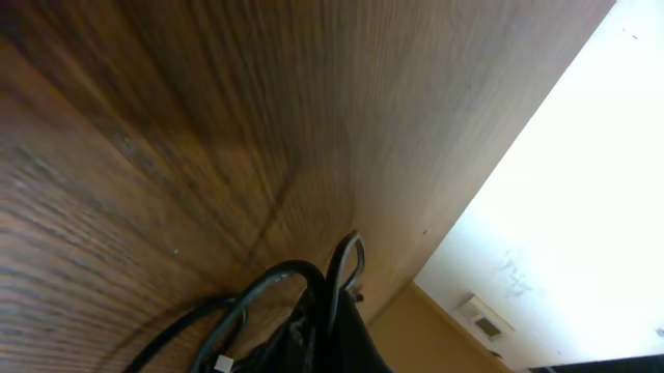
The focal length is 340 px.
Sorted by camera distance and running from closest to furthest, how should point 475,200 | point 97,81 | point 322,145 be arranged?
point 97,81
point 322,145
point 475,200

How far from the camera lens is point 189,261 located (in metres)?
0.090

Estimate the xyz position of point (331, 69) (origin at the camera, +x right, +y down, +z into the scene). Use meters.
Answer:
(0.000, -0.028, 0.080)

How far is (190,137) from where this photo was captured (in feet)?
0.207

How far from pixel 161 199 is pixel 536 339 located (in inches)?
36.69

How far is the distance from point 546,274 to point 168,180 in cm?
71.2

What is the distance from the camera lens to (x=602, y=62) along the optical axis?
35.4cm

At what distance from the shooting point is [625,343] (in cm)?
57.8

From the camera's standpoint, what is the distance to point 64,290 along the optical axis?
66 millimetres

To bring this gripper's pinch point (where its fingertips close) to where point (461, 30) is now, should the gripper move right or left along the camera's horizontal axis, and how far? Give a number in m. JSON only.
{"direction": "right", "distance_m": 0.046}

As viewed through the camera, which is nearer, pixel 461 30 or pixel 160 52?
pixel 160 52

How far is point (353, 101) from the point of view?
9.7 centimetres

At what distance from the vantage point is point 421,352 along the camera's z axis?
0.980 meters

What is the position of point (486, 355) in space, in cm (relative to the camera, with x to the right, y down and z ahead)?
(44.9, 49.4, 97.7)

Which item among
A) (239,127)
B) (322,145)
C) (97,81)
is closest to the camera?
(97,81)

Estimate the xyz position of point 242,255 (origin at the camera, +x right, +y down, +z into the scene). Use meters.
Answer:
(-0.029, 0.022, 0.108)

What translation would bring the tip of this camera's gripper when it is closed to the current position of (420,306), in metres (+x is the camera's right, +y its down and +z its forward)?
(0.278, 0.340, 0.959)

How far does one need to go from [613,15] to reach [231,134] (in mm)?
418

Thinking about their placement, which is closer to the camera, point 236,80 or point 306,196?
point 236,80

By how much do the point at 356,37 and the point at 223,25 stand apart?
35 mm

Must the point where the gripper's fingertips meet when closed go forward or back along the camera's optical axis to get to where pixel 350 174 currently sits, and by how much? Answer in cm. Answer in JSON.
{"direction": "forward", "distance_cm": 3.5}

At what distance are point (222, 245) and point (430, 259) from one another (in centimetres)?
86.8

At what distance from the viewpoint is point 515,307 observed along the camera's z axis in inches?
29.61

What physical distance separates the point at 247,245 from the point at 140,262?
0.115 ft

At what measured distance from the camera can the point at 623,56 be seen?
0.338m

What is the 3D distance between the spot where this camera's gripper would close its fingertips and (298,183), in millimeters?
37

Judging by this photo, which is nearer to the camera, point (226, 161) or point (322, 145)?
point (226, 161)
